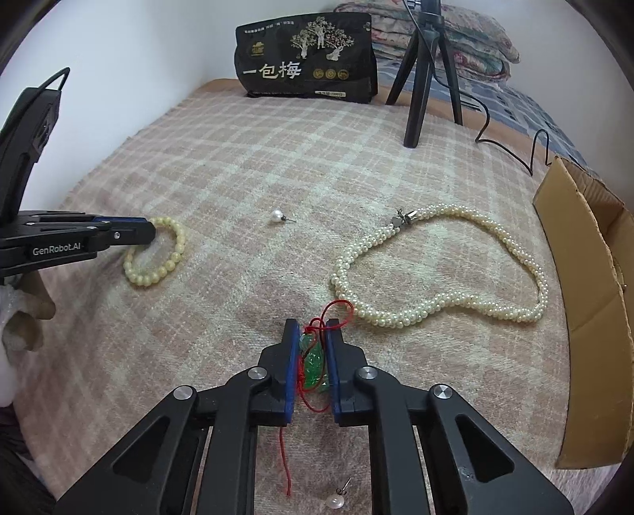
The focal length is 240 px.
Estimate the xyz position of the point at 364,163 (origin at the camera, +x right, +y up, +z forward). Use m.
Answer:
(0.047, 0.090, 0.203)

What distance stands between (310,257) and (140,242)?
0.440 feet

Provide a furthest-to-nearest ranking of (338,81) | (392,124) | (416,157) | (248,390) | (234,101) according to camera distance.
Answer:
(234,101)
(338,81)
(392,124)
(416,157)
(248,390)

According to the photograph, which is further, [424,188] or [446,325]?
[424,188]

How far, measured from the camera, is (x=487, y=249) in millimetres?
142

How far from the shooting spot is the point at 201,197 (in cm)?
19.3

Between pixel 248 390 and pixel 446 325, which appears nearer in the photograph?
pixel 248 390

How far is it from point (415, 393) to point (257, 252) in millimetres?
121

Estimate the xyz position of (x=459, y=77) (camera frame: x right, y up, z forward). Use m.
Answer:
(0.525, 0.659, 0.555)

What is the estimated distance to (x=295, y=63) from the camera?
0.913 ft

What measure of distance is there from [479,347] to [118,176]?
1.372ft

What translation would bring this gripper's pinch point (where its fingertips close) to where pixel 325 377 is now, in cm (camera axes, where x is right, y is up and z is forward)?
(0.5, -1.7, -2.3)

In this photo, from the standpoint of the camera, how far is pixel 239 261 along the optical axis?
151mm

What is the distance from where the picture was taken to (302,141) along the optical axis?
0.23 metres

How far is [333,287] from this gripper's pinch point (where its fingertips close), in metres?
0.03

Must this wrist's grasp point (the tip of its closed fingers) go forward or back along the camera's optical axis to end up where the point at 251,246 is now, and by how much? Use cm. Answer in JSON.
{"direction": "forward", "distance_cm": 2.8}

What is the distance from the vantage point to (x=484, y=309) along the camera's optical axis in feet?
0.38

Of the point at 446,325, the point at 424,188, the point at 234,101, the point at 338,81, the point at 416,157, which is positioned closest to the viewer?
the point at 446,325

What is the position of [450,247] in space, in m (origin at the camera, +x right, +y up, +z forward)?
(0.093, 0.011, 0.145)

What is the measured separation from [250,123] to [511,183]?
32.1 cm

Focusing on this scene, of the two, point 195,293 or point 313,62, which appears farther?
point 313,62

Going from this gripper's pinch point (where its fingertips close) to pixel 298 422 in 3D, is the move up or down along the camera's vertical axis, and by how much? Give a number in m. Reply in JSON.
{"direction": "down", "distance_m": 0.038}

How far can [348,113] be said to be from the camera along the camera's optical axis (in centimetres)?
27.2

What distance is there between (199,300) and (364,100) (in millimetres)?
338

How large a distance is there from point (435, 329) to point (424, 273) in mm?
36

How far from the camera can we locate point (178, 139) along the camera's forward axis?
0.28 meters

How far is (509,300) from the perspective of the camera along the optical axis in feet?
0.39
